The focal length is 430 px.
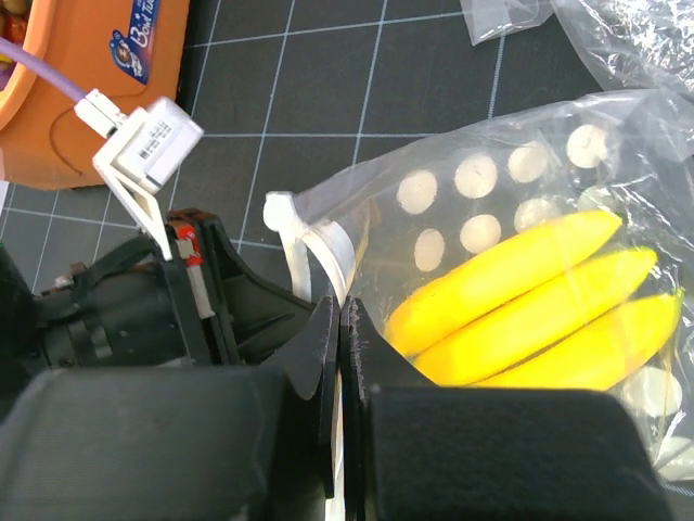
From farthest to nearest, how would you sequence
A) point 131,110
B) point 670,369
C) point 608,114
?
point 131,110 → point 608,114 → point 670,369

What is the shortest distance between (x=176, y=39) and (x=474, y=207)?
36.1 centimetres

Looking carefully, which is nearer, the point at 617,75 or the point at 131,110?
the point at 617,75

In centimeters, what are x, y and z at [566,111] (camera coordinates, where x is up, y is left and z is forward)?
(9.7, -14.2, 27.5)

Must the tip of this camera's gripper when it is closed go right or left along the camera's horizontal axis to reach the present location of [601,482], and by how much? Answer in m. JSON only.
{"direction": "right", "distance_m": 0.021}

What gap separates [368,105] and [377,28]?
0.244 ft

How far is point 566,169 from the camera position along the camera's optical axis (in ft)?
0.892

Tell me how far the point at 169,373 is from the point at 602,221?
11.03 inches

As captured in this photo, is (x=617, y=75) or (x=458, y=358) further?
(x=617, y=75)

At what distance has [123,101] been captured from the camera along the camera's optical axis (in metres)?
0.378

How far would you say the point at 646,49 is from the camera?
10.74 inches

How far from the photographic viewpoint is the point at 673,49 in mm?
267

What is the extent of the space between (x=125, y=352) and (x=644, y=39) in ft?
1.186

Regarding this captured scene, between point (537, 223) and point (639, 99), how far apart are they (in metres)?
0.097

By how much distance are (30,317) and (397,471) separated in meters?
0.203

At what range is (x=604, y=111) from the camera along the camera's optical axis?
10.46 inches

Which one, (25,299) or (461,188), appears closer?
(25,299)

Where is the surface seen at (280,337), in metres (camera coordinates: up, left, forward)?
(-0.049, 0.043, 0.268)

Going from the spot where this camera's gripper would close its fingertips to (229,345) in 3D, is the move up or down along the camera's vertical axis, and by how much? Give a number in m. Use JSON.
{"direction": "down", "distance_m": 0.028}

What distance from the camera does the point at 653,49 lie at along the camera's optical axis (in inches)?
10.69

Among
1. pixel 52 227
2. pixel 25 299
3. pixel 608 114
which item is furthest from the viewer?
pixel 52 227

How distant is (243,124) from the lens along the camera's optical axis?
42.8cm

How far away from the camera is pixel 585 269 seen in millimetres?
252

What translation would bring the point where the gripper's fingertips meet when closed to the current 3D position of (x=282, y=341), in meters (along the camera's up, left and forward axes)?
(-0.034, 0.039, 0.121)

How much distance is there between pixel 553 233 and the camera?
259mm

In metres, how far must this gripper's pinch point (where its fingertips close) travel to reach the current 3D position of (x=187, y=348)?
0.103

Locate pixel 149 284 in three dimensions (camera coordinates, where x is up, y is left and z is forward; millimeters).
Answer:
(-12, 99, 210)
